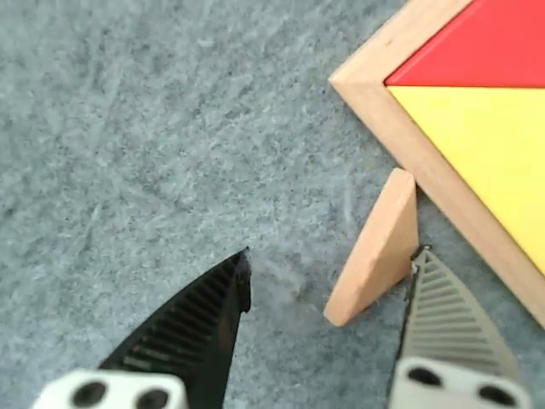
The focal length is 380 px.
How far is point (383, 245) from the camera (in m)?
0.107
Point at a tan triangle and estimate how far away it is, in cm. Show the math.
Location: (379, 246)
Opposite edges: (353, 317), (416, 188)
Apparent size = √((416 - 353)² + (317 - 188)²) = 144 px
True size ≈ 4.2 cm
Depth = focal length · true size / apparent size = 380 · 4.2 / 144 = 11.1 cm
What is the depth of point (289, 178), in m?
0.116
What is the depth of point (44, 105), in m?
0.112
